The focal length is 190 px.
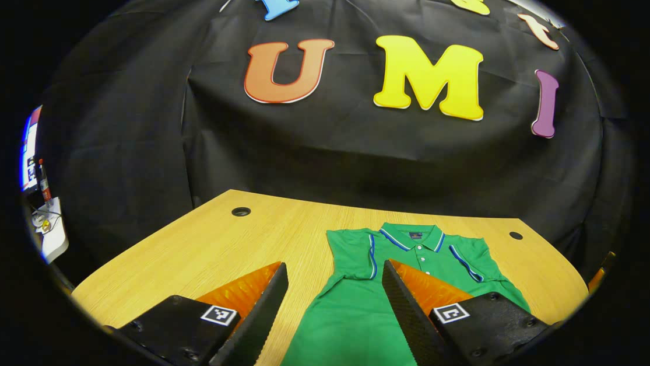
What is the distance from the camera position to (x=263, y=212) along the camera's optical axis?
0.512m

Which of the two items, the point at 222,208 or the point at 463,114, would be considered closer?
the point at 463,114

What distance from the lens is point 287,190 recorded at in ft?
1.943

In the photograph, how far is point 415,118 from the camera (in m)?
0.442

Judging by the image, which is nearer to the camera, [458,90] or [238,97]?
[458,90]

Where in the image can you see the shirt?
(370, 320)

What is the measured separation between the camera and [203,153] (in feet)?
1.970

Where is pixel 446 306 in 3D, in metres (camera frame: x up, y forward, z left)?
(-0.067, 0.057, -0.058)

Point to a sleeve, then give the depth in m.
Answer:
(356, 255), 0.344 m

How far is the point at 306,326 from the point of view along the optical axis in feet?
0.622

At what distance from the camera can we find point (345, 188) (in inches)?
21.87

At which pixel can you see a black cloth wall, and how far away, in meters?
(341, 156), 0.525 meters

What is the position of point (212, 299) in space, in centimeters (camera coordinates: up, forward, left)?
(-7.4, 7.3, 6.8)

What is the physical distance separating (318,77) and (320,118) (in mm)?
143

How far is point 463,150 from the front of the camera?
442 millimetres

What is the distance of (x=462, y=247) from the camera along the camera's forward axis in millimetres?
342

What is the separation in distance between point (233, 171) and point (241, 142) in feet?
0.414

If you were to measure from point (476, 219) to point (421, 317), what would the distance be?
0.654 m

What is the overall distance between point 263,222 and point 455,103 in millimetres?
657

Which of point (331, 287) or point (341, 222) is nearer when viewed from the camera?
point (331, 287)
